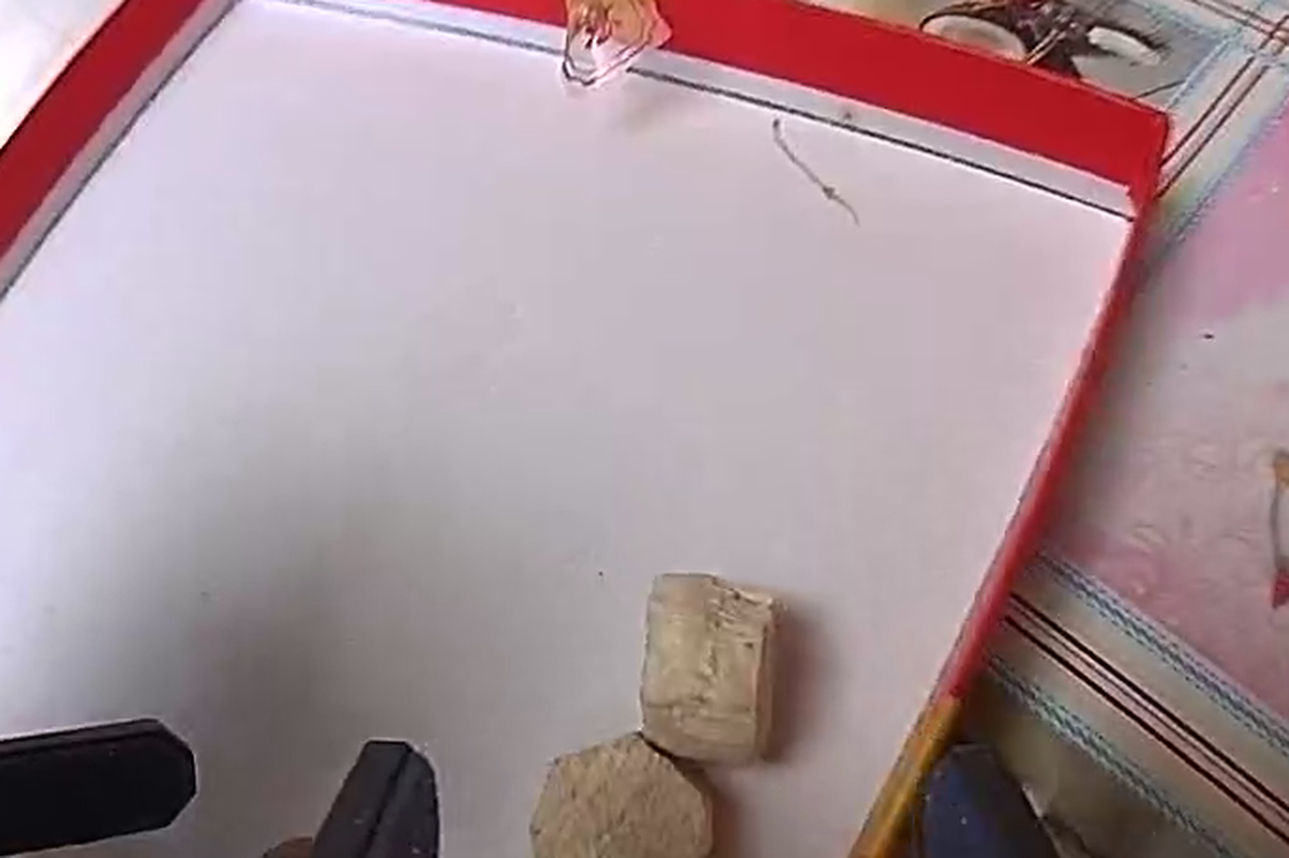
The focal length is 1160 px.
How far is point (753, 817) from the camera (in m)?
0.173
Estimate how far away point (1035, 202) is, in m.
0.213
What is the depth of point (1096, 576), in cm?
18.2
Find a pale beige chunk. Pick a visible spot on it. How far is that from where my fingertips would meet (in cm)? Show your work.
Where the fingertips would meet: pixel (684, 790), depth ≈ 12.9 cm
Pale beige chunk: pixel (700, 623), depth ≈ 16.3 cm
Forward = object depth - fingertip depth = 16.3 - 12.9 = 3.4 cm
Right of the fingertips ≈ 0.3 cm
Down from the fingertips ≈ -1.5 cm
Distance = √(forward² + right² + down²) = √(3.4² + 0.3² + (-1.5)²) = 3.7 cm
